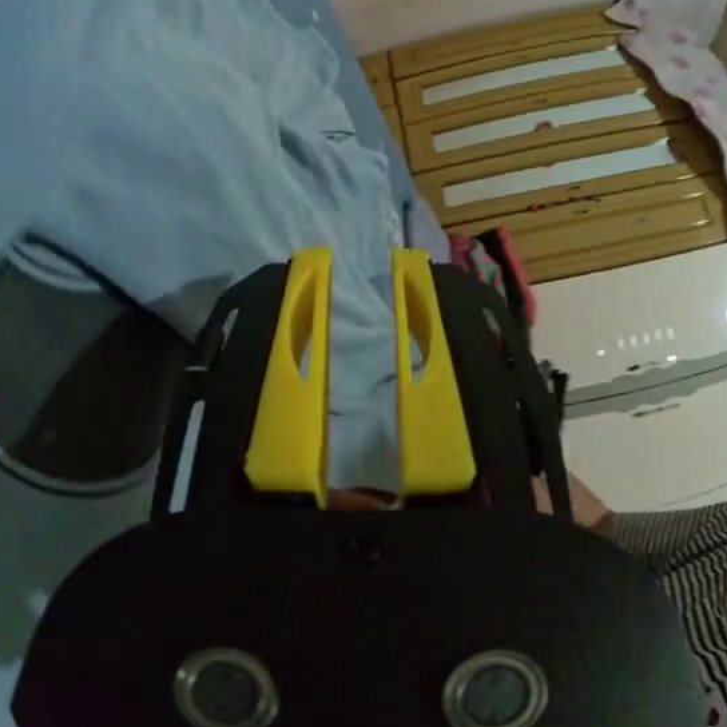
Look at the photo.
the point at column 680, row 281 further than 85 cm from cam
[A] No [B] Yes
B
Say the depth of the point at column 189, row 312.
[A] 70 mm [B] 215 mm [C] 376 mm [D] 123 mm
B
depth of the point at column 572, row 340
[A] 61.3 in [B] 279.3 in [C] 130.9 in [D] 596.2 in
A
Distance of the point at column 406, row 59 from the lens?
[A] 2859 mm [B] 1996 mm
B
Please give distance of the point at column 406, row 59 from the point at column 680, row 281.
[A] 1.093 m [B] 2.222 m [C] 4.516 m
B
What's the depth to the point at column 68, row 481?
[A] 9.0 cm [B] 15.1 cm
B
